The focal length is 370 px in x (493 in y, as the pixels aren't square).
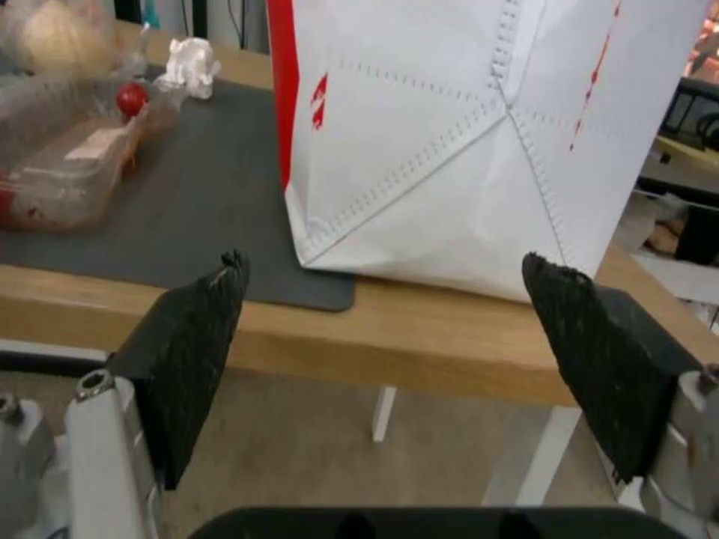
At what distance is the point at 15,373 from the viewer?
3.410 feet

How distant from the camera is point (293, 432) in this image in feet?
3.626

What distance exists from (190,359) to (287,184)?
16.2cm

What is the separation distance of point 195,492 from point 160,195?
0.851 meters

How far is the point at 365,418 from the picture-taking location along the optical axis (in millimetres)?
1197

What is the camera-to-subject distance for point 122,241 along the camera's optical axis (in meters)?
0.220

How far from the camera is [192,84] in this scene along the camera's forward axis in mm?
432

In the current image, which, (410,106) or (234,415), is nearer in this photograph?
(410,106)

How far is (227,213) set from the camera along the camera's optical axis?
10.44 inches

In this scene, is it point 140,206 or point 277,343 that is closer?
point 277,343

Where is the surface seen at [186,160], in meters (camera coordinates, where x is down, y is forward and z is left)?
(-0.072, 0.315, 0.153)

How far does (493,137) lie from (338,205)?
3.63 inches

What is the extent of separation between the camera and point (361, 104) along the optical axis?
0.199 meters

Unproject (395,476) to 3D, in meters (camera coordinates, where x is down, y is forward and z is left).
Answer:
(0.460, 1.078, -0.102)

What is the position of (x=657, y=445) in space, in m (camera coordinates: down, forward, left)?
(0.029, 0.081, -0.066)

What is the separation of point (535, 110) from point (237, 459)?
1.031 m

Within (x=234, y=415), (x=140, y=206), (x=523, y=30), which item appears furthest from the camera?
(x=234, y=415)

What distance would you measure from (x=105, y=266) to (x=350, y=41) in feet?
0.537

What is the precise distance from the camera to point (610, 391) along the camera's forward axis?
0.299 ft

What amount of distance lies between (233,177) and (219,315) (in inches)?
8.60

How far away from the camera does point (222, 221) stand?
10.07 inches

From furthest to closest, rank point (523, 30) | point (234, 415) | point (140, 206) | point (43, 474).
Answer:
point (234, 415)
point (140, 206)
point (523, 30)
point (43, 474)

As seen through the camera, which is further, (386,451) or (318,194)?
(386,451)
